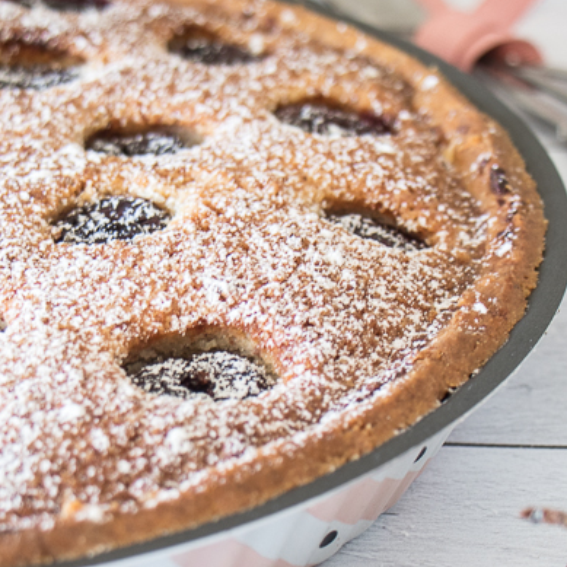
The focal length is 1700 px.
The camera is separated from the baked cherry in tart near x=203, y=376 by 258 millimeters.
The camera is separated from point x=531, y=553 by 256 millimeters.
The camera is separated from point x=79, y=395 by 244 millimeters.
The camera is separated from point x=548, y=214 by 290 millimeters.
